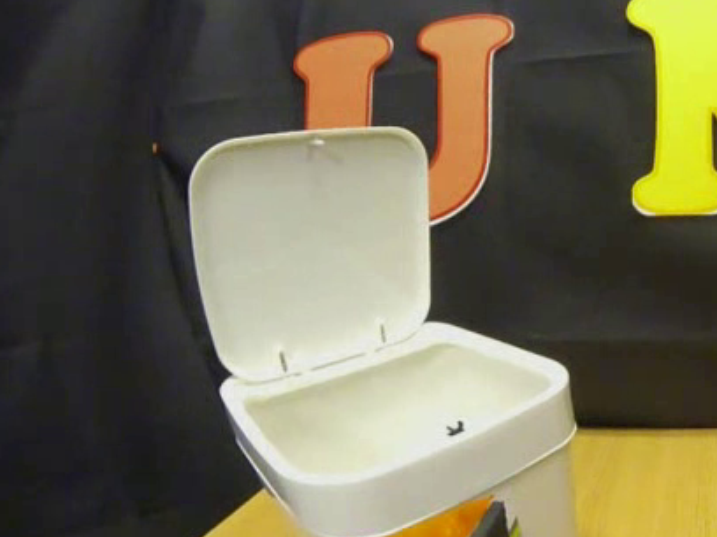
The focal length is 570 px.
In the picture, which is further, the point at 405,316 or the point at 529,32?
the point at 529,32

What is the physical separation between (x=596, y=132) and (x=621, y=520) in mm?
522

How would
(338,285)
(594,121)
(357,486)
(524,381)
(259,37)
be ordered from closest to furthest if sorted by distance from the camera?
1. (357,486)
2. (524,381)
3. (338,285)
4. (594,121)
5. (259,37)

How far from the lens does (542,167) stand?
25.27 inches

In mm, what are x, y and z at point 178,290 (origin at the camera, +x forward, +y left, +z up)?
(947, 323, -38)

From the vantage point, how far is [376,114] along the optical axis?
0.75 meters

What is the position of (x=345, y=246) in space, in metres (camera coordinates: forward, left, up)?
(0.464, 0.011, 0.020)

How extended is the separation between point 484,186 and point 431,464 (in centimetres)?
47.4

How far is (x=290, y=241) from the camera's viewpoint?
44.0cm

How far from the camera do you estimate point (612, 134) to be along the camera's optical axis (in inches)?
23.12

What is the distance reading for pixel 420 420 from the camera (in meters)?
0.50

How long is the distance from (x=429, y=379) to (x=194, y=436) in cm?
62.8

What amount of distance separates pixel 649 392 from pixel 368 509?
524 mm

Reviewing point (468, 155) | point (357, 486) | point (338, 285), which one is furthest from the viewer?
point (468, 155)

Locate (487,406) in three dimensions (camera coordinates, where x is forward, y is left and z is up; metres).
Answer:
(0.465, -0.106, -0.135)

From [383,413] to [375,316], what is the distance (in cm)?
9.6

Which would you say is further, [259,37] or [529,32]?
[259,37]

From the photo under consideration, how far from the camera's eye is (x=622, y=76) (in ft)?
1.86

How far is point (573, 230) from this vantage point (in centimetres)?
63.7

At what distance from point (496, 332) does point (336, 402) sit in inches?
13.02

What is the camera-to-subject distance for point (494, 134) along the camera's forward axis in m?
0.67

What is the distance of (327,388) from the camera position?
462 mm

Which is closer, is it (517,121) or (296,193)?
(296,193)
